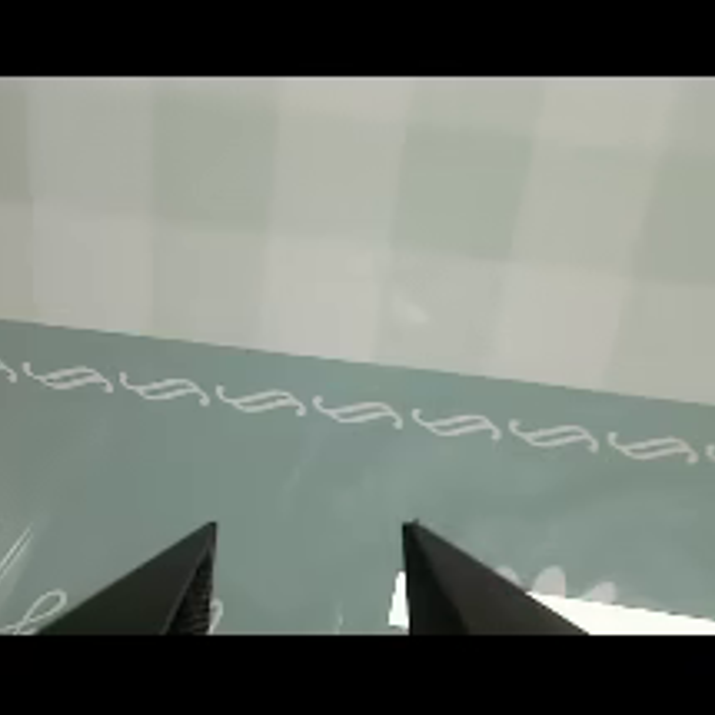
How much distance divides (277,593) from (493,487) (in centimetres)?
9.7

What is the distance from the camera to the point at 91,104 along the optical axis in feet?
0.798

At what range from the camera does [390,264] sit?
0.263 metres

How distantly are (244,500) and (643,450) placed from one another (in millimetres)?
150

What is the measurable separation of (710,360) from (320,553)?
158 millimetres

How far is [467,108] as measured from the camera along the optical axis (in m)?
0.247

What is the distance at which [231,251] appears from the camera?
0.260 metres

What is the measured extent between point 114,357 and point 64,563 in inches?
3.64

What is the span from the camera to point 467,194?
25.6cm

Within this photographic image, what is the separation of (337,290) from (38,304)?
10.6 cm

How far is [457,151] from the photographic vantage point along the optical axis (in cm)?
25.1

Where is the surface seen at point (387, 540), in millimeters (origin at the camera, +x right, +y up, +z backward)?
(12, -72, -297)

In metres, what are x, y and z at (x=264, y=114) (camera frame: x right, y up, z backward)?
(-0.030, 0.077, -0.246)

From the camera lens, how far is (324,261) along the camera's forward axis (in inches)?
10.33

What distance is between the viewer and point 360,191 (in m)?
0.255

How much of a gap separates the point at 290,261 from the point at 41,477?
130 millimetres

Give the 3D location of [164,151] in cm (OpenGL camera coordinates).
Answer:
(-6.3, 6.7, -24.9)

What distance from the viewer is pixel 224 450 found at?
28.5 cm
